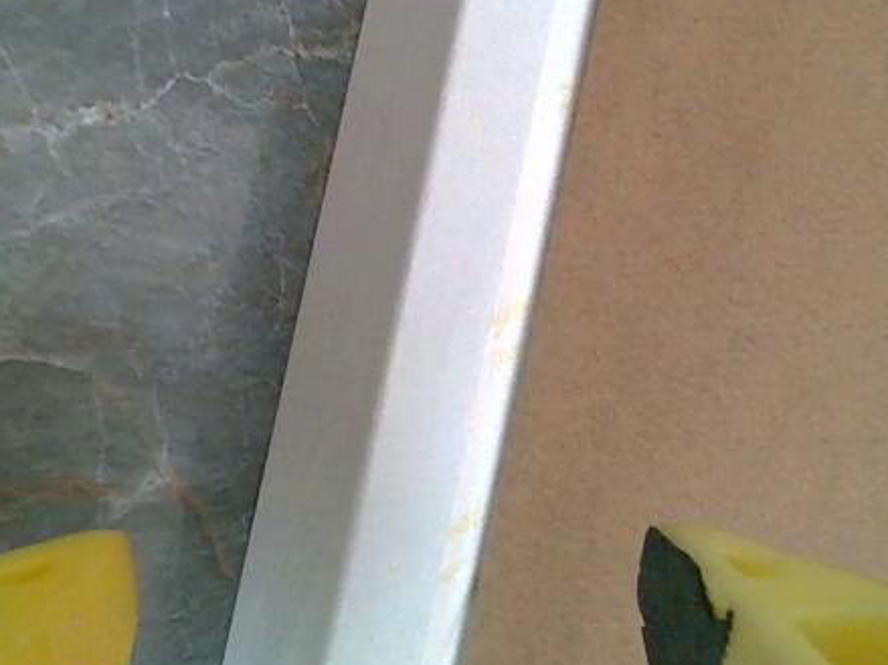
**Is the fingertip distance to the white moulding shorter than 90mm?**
yes

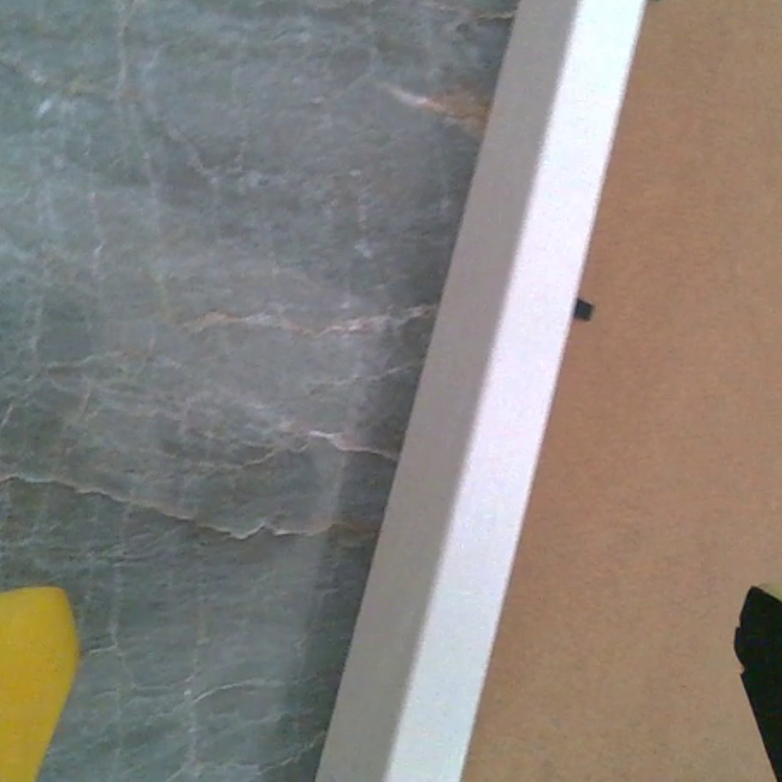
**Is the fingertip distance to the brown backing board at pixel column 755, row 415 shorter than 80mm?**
no

